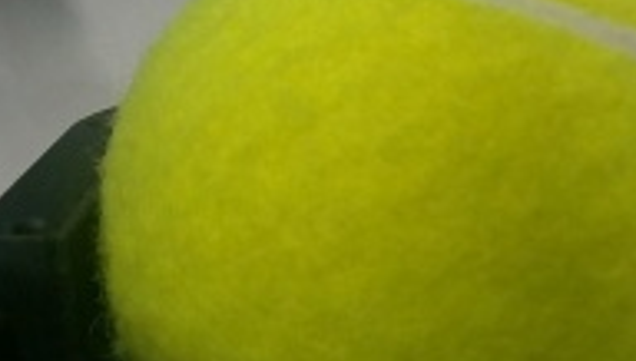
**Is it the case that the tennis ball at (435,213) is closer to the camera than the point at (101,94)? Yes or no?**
yes

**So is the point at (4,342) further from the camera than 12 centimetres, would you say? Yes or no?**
no

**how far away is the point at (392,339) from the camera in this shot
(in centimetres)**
around 6 centimetres

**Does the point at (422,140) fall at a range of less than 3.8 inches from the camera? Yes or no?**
yes

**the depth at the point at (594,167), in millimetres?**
around 55 millimetres

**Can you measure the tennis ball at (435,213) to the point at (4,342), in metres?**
around 0.05 metres

